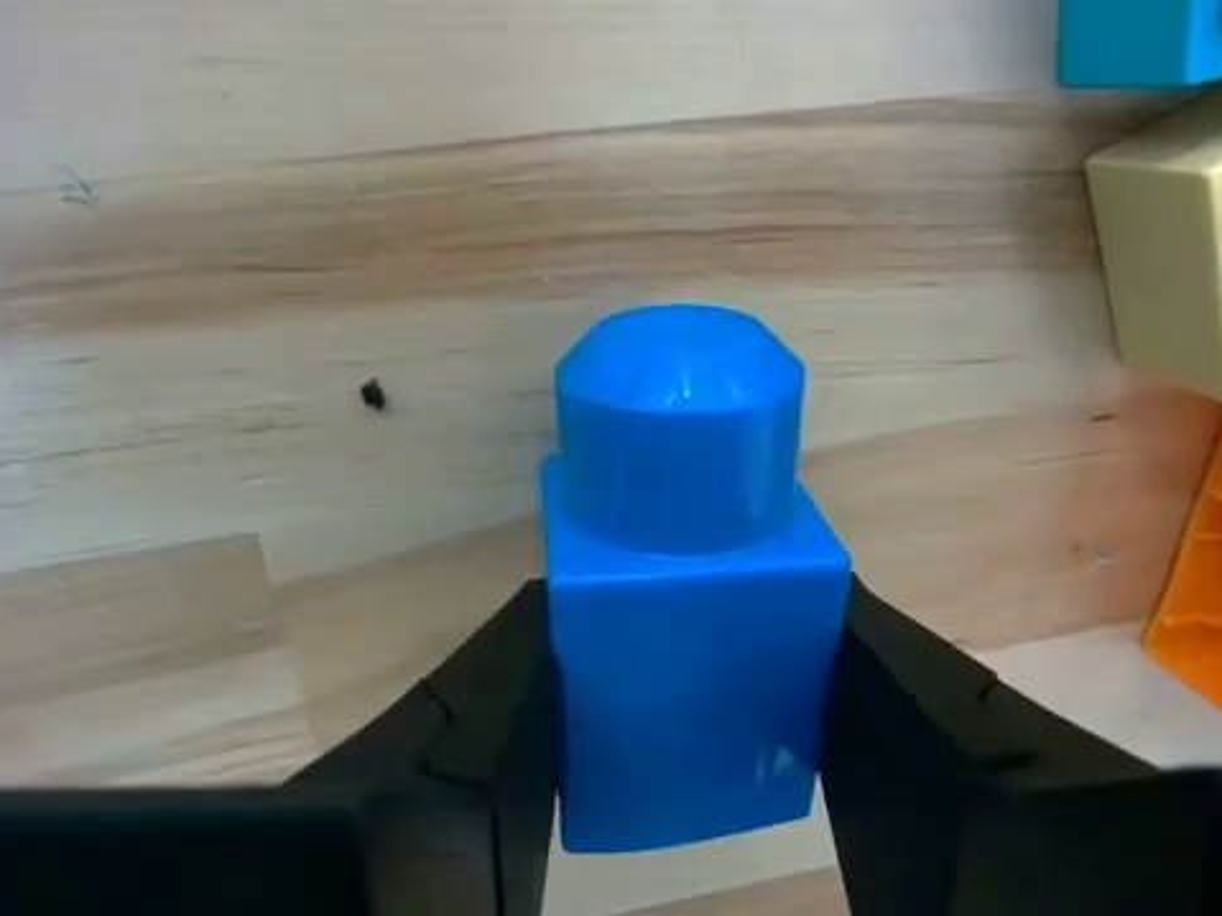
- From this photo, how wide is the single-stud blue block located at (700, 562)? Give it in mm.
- Something like 28 millimetres.
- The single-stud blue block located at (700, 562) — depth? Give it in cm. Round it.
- Maybe 8 centimetres.
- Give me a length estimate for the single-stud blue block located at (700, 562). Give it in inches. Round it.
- About 2 inches.
